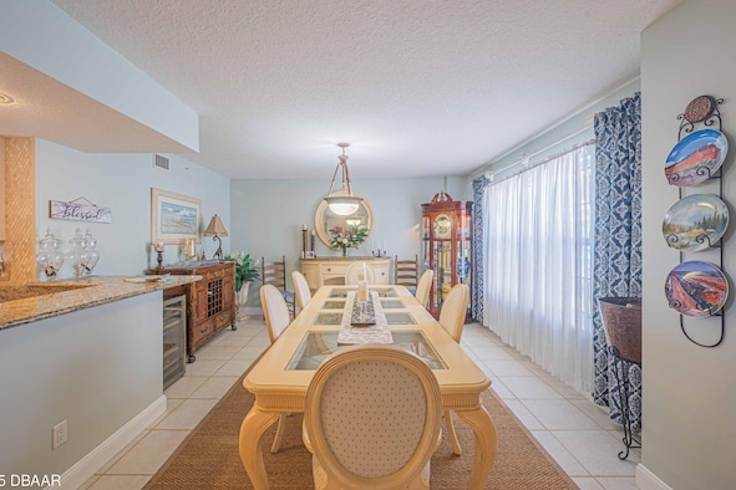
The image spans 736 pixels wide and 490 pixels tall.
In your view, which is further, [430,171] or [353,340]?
[430,171]

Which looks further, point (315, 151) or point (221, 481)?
point (315, 151)

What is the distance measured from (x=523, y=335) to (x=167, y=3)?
4.07 m

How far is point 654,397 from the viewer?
1752 mm

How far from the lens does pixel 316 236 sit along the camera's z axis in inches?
228

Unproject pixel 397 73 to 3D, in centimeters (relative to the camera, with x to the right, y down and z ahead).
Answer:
(19, -110, 207)

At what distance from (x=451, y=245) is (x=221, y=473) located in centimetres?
403

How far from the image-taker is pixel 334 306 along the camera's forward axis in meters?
2.78

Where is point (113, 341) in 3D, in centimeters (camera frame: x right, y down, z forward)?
(-163, 62, 205)

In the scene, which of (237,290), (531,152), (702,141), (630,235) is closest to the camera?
(702,141)

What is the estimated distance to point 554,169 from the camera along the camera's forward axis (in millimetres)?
3091

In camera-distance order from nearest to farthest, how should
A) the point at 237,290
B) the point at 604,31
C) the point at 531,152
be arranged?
the point at 604,31, the point at 531,152, the point at 237,290

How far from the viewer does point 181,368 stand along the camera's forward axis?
3162mm

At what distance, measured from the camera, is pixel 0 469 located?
4.55 ft

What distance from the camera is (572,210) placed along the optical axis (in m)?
2.86

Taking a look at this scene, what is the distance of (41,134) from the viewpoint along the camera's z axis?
7.36 ft

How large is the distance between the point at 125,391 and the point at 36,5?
7.14ft

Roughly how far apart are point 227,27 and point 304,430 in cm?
194

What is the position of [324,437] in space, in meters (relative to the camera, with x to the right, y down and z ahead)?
(-0.16, 0.68, 1.16)

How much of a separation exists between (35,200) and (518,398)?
4091 millimetres

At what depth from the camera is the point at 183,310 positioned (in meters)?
3.22

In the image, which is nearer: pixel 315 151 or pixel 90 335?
pixel 90 335

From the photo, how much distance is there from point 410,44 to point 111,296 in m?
2.23
